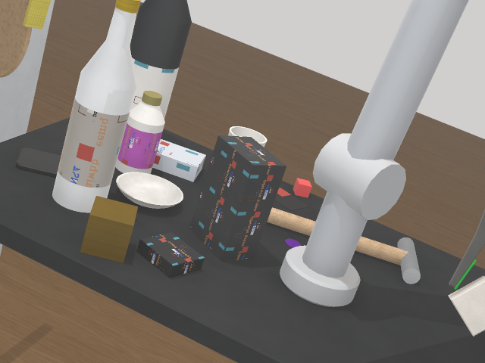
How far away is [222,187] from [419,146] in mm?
3926

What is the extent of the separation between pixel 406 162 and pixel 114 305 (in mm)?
2523

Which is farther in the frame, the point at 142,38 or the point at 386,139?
the point at 142,38

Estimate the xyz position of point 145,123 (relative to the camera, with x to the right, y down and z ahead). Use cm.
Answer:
(-15.0, -8.9, 125.1)

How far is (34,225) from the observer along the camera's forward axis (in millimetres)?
1057

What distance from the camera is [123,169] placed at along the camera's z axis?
1284 millimetres

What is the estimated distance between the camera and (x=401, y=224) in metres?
3.66

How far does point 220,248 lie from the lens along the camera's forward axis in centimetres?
112.1

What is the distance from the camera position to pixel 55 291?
2.39 meters

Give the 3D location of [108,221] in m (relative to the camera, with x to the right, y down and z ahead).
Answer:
(-0.167, 0.051, 1.014)

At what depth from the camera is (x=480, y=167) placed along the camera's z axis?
15.969ft

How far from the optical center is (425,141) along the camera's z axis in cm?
501.2

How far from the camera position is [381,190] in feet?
3.41

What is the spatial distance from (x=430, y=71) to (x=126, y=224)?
0.42 meters

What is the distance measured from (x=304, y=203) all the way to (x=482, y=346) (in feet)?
1.31

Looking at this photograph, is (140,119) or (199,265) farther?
(140,119)

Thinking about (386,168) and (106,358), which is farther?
(106,358)
